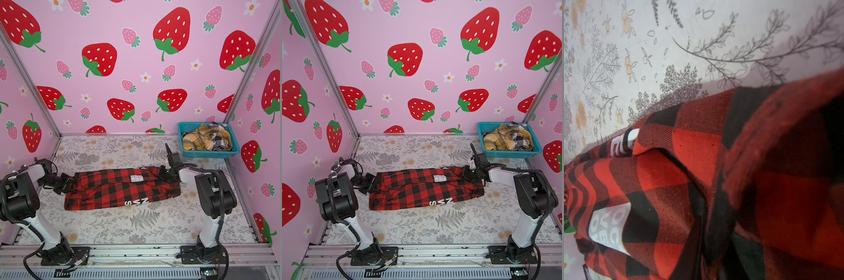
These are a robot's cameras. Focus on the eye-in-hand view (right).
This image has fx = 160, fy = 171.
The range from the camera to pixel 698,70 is 105 millimeters.
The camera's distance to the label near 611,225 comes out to 155 millimeters.
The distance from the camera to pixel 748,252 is 94 millimeters.
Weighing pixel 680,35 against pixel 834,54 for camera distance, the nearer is pixel 834,54.
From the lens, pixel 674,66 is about 118 millimeters away.
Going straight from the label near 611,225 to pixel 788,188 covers 162 millimeters.
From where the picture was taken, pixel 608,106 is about 210 millimeters away.
